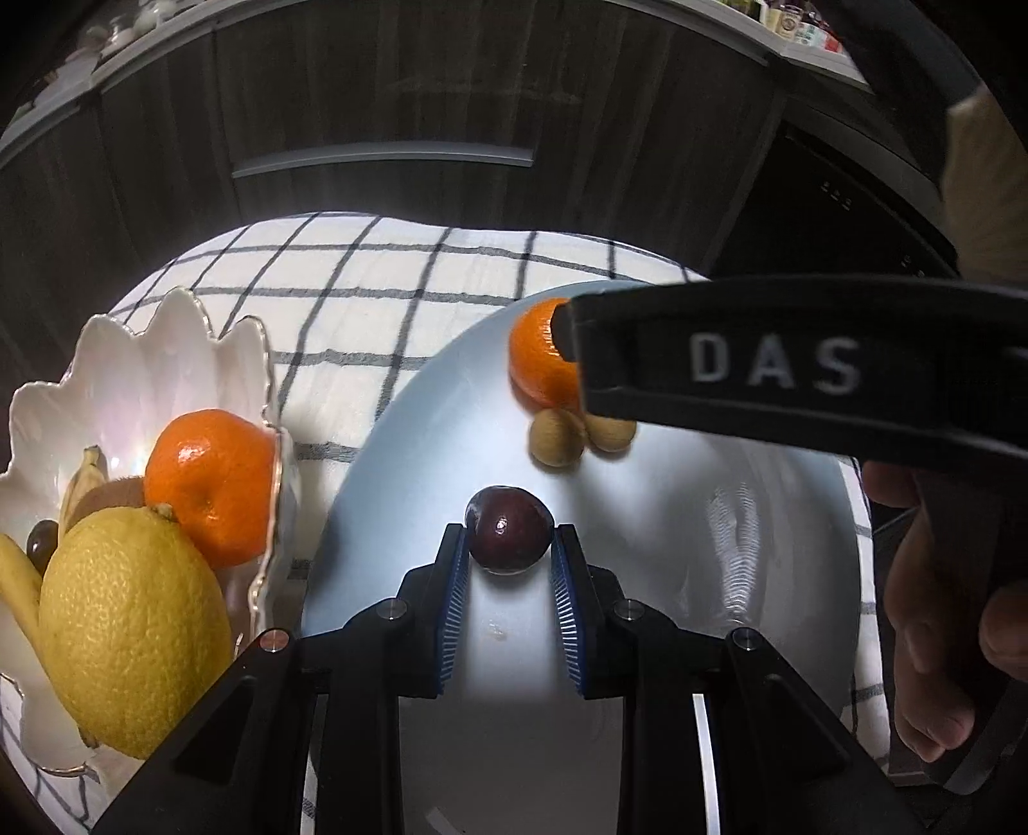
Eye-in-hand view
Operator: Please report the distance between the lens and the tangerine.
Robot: 7.8 cm
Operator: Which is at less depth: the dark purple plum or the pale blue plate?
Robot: The dark purple plum
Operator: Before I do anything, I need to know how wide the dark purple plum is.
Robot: 2.7 cm
